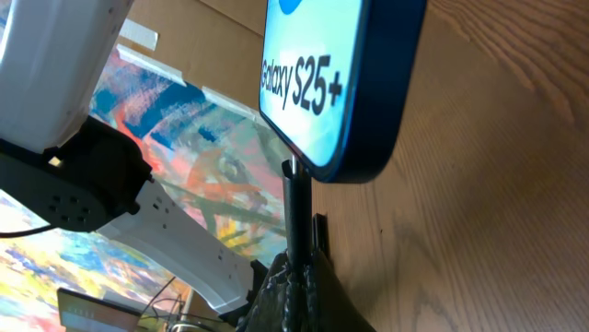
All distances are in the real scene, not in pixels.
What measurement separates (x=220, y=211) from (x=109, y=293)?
112.0cm

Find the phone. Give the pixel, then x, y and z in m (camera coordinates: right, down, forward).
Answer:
(317,84), at (0.005, -0.014, 0.052)

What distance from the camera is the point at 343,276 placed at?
1.589ft

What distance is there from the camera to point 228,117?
0.926 metres

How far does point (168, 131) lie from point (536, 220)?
0.952 metres

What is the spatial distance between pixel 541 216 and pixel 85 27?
1.298ft

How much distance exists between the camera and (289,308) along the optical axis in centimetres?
6.6

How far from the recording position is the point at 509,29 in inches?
15.04

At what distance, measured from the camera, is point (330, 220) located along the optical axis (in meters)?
0.592

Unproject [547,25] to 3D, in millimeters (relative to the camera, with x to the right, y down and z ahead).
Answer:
(291, -158, 337)

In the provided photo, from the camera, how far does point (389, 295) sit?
381 mm

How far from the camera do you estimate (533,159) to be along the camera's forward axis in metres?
0.290

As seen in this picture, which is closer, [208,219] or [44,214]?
[44,214]

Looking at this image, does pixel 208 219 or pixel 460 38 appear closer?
pixel 460 38

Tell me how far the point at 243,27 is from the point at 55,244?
58.74 inches

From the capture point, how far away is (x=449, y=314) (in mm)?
301

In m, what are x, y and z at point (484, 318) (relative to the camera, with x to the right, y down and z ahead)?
(0.177, 0.141, 0.271)

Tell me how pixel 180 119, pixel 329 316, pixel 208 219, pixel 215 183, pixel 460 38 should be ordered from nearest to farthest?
pixel 329 316 < pixel 460 38 < pixel 180 119 < pixel 215 183 < pixel 208 219

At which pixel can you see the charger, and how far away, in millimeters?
[296, 217], 83 millimeters
